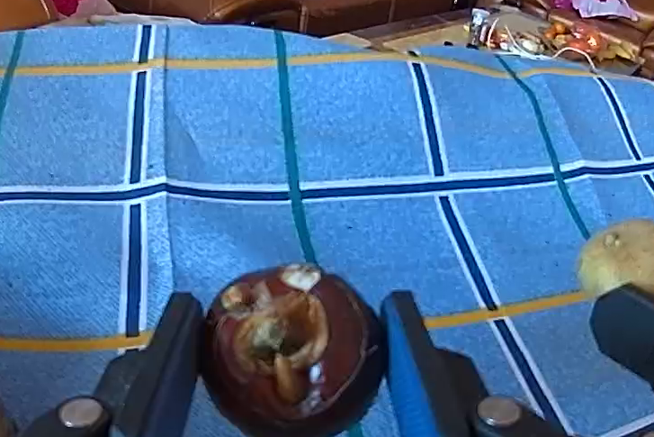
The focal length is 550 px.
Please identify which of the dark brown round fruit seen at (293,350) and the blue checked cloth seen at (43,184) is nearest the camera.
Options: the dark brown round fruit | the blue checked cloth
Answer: the dark brown round fruit
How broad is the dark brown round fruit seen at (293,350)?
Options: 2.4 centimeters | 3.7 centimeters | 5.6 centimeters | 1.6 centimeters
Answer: 3.7 centimeters
